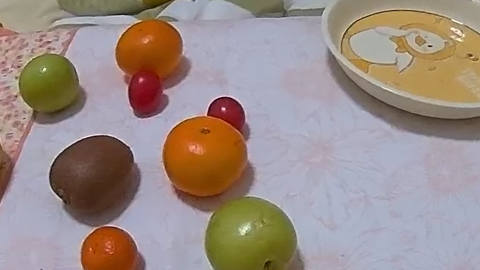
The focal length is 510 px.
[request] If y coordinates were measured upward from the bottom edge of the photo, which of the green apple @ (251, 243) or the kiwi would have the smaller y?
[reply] the green apple
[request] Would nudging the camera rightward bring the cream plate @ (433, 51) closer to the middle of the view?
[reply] yes
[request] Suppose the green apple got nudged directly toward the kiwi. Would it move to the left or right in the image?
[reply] left
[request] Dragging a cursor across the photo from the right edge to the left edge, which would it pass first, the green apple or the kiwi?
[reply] the green apple
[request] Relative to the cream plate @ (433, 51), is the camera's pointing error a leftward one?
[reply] yes
